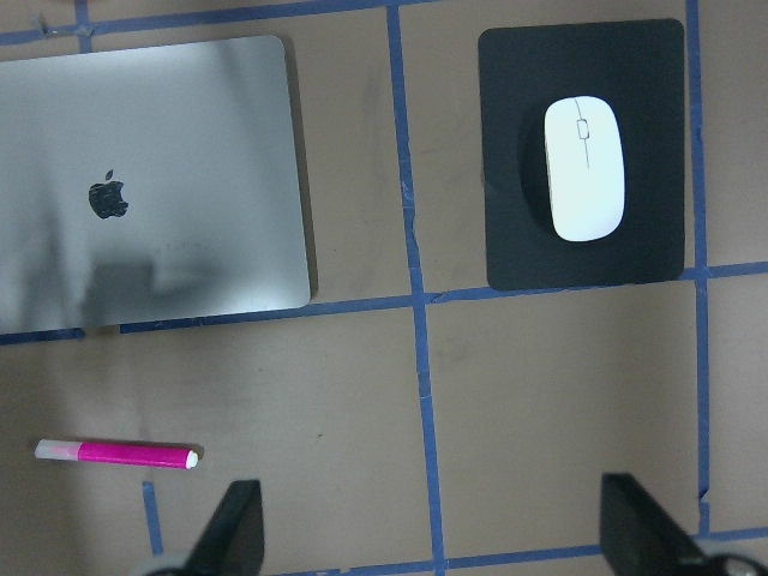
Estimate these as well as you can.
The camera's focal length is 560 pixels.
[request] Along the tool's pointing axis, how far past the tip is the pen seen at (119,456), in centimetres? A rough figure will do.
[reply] Looking down the gripper's axis, the fingertips are behind the pen seen at (119,456) by 30 cm.
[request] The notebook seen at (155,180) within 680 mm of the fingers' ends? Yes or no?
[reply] Yes.
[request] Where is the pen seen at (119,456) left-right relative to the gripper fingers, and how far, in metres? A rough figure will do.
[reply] The lateral move that lines the hand up with the pen seen at (119,456) is 0.24 m left.
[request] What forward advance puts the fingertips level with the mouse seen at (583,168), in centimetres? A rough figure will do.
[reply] To be level with the mouse seen at (583,168), the gripper must still advance 28 cm.
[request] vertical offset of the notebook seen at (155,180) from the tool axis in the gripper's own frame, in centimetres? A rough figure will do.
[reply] The up/down offset of the notebook seen at (155,180) from the tool axis, in the gripper frame, is 11 cm up.
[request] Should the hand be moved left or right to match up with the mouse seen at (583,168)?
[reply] Measured against the claw, the mouse seen at (583,168) lies right.
